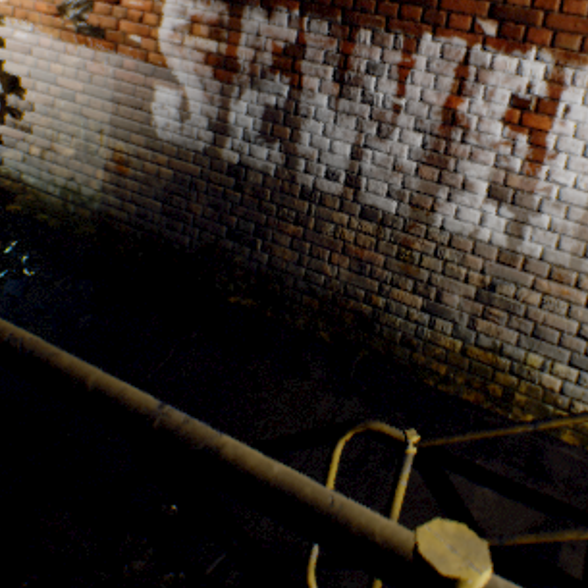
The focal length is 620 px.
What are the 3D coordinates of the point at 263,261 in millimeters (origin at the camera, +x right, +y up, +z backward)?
(-202, 265, -4531)

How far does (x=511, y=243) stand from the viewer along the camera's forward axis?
3.56 m

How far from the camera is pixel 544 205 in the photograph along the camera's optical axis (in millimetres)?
3388

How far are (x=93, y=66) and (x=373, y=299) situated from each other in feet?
9.57

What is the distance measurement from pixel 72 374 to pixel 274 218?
368 cm

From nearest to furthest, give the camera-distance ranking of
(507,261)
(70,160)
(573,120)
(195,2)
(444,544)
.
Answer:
1. (444,544)
2. (573,120)
3. (507,261)
4. (195,2)
5. (70,160)

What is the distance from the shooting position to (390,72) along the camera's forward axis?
3.63 meters

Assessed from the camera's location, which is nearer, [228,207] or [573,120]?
[573,120]

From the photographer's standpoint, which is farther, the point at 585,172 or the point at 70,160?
the point at 70,160

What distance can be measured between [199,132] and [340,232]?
133 cm

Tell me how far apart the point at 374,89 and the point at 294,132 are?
669mm

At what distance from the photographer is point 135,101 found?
15.7 feet

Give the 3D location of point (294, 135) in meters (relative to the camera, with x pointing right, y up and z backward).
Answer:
(0.01, 1.09, -4.13)

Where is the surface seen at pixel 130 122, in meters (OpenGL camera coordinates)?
(-1.26, 1.37, -4.86)

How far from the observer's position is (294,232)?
171 inches

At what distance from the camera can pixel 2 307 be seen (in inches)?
202

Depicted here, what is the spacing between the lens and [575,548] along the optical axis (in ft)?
10.7

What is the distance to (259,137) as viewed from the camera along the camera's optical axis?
168 inches

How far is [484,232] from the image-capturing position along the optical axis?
3621mm

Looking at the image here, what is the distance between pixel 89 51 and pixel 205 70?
1.15m

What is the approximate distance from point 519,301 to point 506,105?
3.86 ft

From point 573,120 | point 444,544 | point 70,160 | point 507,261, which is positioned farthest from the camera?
point 70,160
